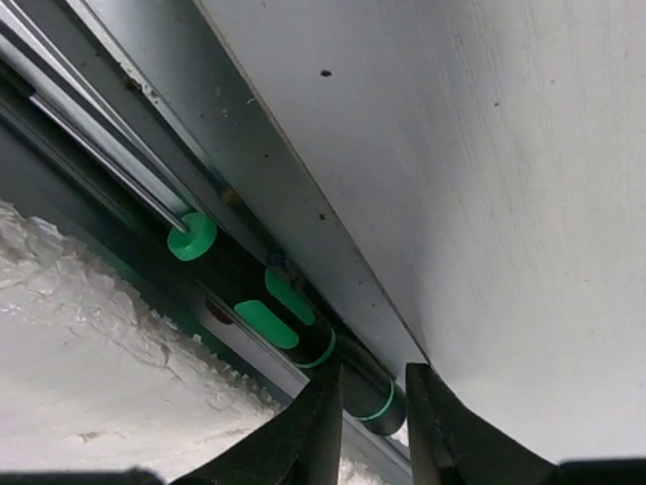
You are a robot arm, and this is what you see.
the surface at (388, 241) depth estimate - 98mm
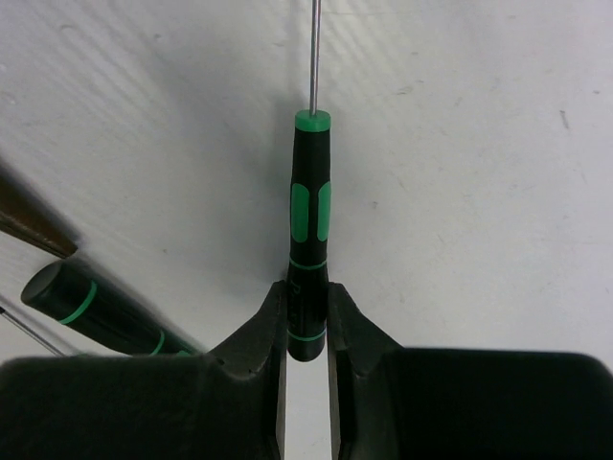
the surface at (233, 180) depth estimate - 123mm
